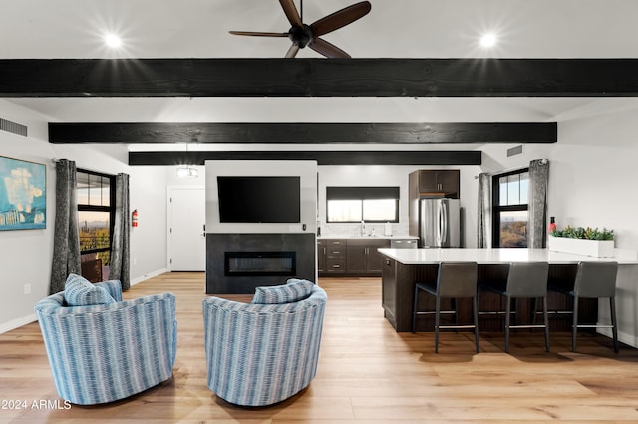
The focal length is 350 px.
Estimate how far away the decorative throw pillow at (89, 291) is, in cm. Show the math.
Opposite edges: (63, 297), (112, 295)
Real size ≈ 34.5 cm
Apparent size = √((112 - 63)² + (297 - 295)²) = 49 px
Distance = focal length × real size / apparent size = 350 × 34.5 / 49 = 246.4 cm
